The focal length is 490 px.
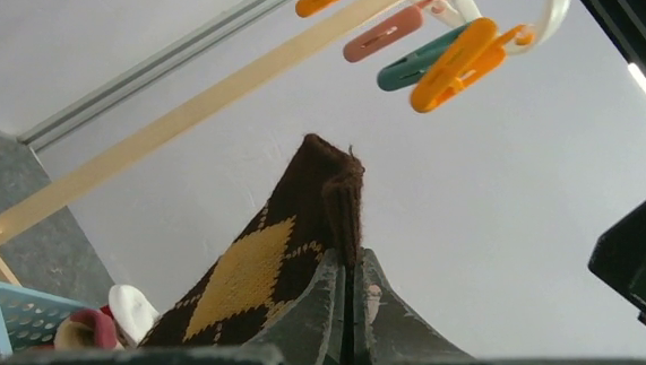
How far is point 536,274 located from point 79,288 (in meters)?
0.69

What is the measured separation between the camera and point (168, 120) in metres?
0.51

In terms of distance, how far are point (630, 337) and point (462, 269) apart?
1.022 feet

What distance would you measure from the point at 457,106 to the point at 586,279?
368 millimetres

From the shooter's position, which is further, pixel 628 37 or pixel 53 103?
pixel 628 37

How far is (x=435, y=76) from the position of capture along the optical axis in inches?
10.96

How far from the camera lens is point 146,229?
81.4 cm

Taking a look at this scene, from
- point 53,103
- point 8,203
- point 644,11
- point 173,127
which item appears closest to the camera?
point 173,127

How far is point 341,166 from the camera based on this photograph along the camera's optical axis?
0.15m

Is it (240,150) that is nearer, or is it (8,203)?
(8,203)

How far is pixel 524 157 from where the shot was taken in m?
0.82

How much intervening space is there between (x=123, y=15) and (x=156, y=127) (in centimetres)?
29.0

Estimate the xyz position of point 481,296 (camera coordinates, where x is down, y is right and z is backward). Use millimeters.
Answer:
(190, 263, -789)

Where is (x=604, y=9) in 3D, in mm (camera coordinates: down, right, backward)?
(-868, 1412, -2369)

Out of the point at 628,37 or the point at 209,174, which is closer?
the point at 209,174

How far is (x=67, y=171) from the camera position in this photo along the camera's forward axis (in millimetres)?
833

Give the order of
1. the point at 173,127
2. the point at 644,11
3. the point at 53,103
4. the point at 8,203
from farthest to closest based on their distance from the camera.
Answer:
the point at 644,11 → the point at 53,103 → the point at 8,203 → the point at 173,127

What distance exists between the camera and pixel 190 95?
0.85 meters

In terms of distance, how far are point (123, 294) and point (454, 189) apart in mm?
550

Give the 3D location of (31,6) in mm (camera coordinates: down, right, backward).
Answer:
(-206, -340, -600)

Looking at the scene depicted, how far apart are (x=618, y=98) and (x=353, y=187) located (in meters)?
0.89

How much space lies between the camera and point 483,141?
2.716 feet

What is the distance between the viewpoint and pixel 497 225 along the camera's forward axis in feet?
2.65
